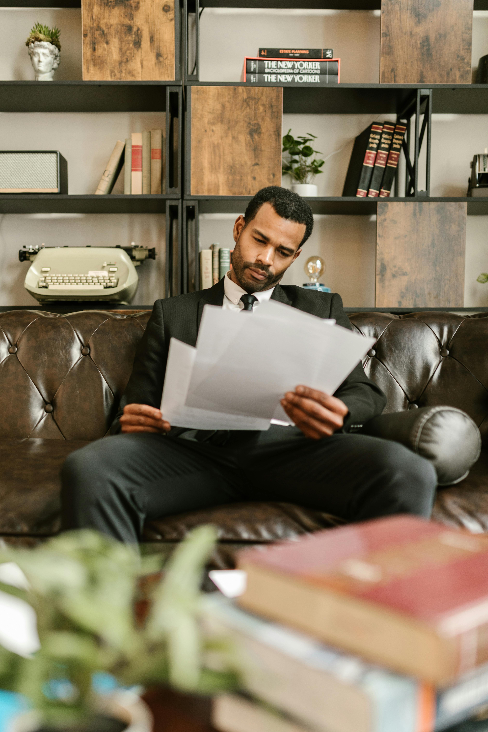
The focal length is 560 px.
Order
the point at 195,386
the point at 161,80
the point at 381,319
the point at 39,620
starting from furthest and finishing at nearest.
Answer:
the point at 161,80, the point at 381,319, the point at 195,386, the point at 39,620

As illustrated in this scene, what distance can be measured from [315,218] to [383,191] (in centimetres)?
35

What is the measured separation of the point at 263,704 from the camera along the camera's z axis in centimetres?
42

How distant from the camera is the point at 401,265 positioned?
228 cm

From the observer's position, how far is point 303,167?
8.18 ft

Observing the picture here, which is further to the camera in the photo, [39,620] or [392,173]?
[392,173]

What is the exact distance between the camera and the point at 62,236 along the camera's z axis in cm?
259

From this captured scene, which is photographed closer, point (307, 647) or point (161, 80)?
point (307, 647)

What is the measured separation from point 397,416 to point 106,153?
195cm

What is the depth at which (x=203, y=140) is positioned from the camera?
7.39 ft

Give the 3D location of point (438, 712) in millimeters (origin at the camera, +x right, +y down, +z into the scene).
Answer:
(136, 243, 391)

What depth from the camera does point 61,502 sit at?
1.09 meters

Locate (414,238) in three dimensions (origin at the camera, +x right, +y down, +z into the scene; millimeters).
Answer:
(700, -522, 2277)

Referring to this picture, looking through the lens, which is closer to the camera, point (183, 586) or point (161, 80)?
point (183, 586)

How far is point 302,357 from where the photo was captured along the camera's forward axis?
41.2 inches

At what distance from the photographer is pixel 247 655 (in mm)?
375

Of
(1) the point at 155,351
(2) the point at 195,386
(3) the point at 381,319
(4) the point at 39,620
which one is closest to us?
(4) the point at 39,620

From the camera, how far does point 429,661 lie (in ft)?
1.18

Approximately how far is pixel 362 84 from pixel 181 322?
1388 millimetres

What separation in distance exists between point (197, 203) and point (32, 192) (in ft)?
2.29

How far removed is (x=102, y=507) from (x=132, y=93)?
6.29ft

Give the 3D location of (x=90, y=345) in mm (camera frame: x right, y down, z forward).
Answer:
(-491, -65, 1784)

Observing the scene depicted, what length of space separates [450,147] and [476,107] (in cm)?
19
